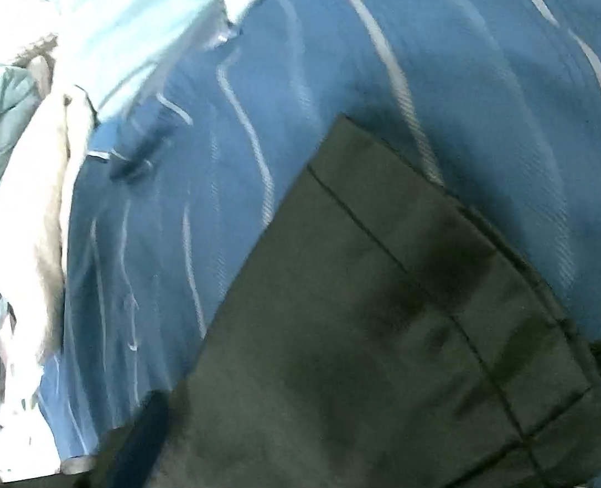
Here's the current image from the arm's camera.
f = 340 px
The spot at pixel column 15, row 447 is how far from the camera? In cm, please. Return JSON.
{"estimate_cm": 44.2}
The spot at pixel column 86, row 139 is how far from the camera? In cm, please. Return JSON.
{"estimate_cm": 29.9}
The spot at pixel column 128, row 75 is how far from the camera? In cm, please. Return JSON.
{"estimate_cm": 27.9}
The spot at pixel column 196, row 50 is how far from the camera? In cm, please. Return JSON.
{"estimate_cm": 20.0}
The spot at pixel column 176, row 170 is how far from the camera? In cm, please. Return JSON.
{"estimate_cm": 18.8}
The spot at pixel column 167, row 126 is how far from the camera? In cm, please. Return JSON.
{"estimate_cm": 20.4}
